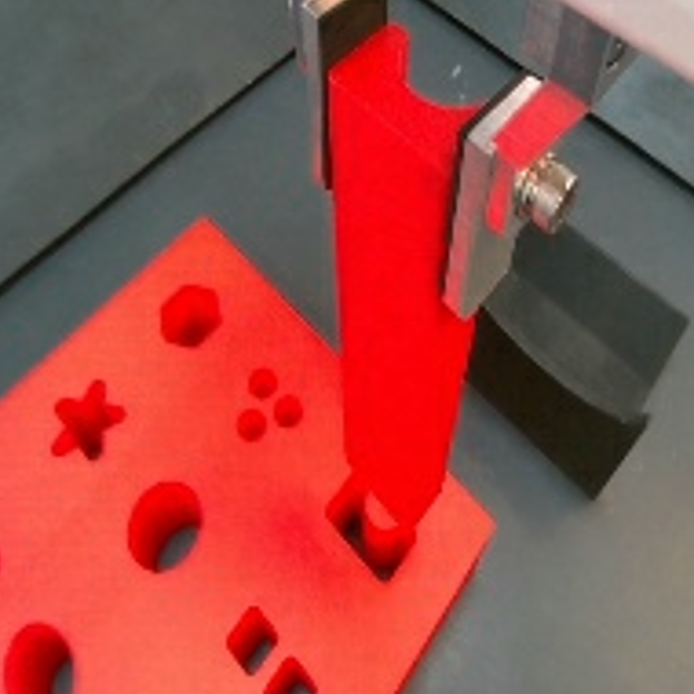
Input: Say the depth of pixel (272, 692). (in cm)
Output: 26.5 cm.
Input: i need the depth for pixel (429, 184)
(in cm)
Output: 12.7 cm.
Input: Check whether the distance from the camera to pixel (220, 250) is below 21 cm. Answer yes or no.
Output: No.
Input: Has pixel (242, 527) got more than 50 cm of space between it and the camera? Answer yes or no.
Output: No.
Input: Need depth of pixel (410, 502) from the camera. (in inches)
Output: 9.3 in.
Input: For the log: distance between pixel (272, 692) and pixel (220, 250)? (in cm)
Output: 19.2 cm.
